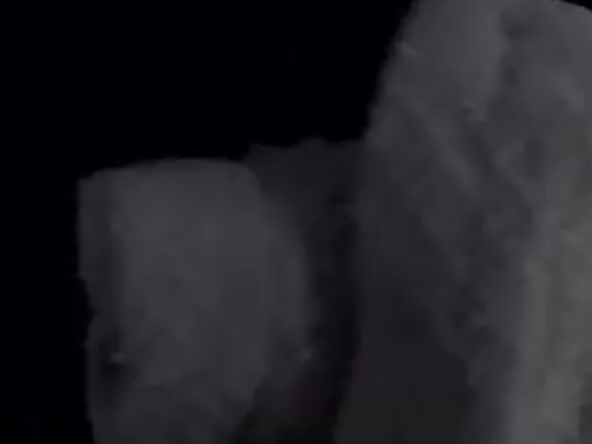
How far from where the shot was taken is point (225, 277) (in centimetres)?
10.8

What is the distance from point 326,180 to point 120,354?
27 millimetres

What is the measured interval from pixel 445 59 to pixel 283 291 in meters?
0.027

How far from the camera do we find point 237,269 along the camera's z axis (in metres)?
0.108

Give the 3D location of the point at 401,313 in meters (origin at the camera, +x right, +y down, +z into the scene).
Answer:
(0.010, 0.009, 0.106)

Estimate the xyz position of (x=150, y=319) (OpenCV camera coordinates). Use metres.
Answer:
(-0.014, 0.009, 0.106)

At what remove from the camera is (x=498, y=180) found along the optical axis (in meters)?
0.102

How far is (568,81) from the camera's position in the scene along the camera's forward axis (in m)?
0.103

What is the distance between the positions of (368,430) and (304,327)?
12mm

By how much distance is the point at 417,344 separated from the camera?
0.105 meters

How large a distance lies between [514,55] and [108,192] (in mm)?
41

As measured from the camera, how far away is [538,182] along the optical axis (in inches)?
4.02

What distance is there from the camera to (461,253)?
0.103 metres

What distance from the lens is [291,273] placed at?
4.31 inches

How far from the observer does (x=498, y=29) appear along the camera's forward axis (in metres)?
0.104

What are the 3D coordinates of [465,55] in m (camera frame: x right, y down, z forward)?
(0.016, -0.016, 0.104)
